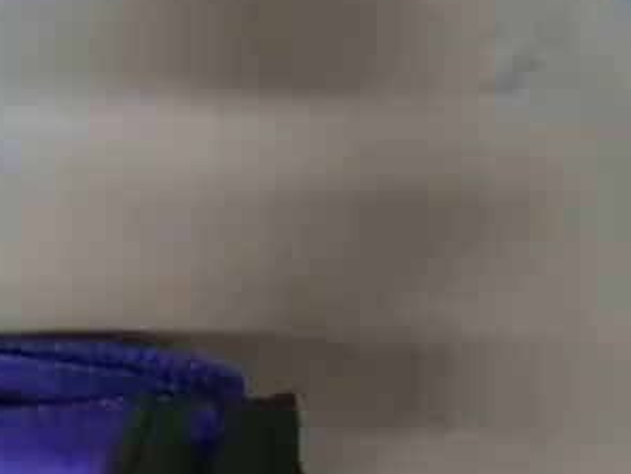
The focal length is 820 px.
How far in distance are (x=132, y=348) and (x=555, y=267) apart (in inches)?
3.94

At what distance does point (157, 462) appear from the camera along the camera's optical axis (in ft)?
0.39

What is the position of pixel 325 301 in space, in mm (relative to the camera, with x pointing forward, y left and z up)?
(194, -2, -15)

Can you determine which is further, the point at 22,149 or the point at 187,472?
the point at 22,149

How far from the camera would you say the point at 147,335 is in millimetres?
196

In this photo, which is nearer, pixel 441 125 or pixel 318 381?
pixel 441 125

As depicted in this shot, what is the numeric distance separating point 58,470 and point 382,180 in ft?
0.35

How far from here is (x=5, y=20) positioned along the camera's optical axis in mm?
168

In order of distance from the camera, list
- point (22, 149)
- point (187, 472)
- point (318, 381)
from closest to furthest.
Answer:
point (187, 472) → point (22, 149) → point (318, 381)

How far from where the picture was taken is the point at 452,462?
211 mm

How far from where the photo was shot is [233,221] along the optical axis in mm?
186

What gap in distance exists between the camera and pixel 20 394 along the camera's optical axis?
19.8 cm

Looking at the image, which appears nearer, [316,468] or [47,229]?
[47,229]

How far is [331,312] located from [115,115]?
0.221 ft

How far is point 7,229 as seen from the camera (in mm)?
185

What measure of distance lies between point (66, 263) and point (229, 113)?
52 millimetres

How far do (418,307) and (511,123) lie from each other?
48mm

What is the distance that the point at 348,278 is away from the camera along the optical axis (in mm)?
192

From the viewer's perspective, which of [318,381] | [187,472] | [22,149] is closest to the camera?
[187,472]

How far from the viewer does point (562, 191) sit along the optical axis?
0.612 ft

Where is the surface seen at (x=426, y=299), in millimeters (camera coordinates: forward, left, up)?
(195, -26, -14)

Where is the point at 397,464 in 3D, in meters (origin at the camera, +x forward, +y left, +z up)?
(0.211, -0.020, -0.057)
